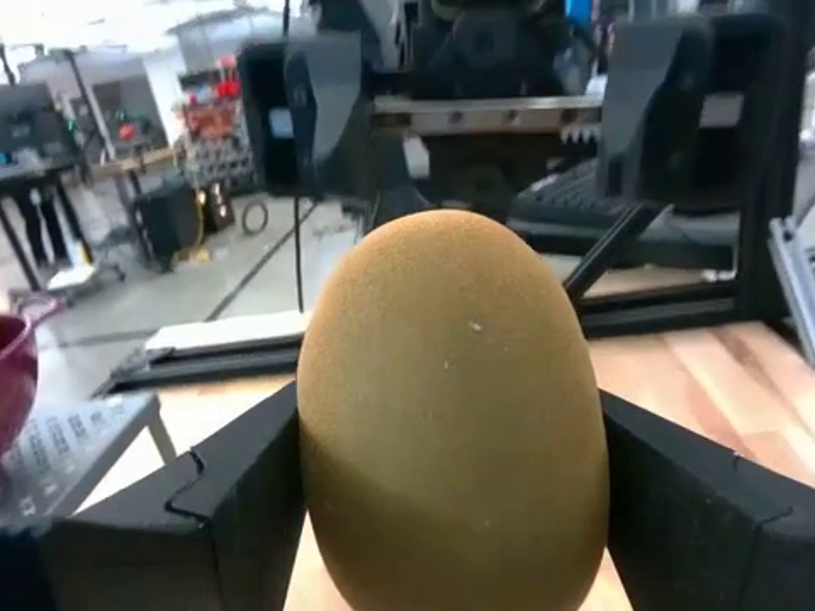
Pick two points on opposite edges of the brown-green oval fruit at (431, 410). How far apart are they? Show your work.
Real size ≈ 4.6 cm
Edge pixels: (299, 410), (600, 410)
Apparent size = 600 − 299 = 301 px
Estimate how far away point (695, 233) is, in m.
0.65
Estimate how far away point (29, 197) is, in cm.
367.5
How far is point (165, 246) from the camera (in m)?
4.21
